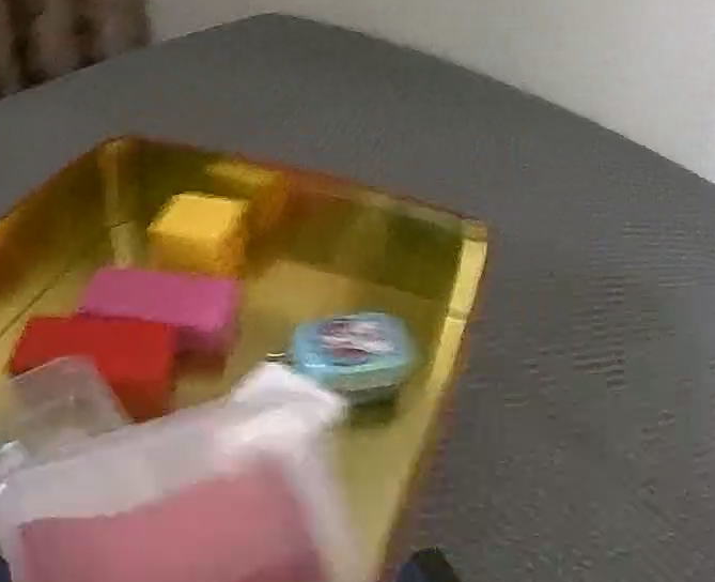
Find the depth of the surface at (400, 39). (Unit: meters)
0.586 meters
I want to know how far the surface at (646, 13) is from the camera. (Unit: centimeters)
42.4 centimeters
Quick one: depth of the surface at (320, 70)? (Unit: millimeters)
522 millimeters
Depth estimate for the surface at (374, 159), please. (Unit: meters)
0.409 meters
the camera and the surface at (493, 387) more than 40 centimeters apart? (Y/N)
N
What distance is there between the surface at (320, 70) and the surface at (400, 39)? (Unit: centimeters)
11.0 centimeters
